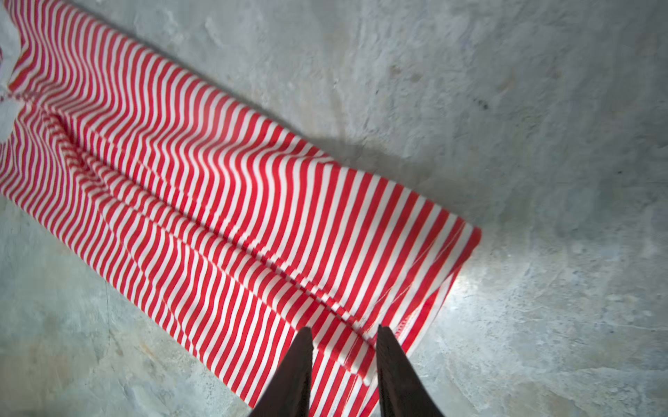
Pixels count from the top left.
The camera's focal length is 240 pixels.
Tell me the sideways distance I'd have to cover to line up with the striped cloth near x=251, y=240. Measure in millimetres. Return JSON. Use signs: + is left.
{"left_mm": 66}

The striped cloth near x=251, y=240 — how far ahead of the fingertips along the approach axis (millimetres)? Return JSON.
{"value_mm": 86}

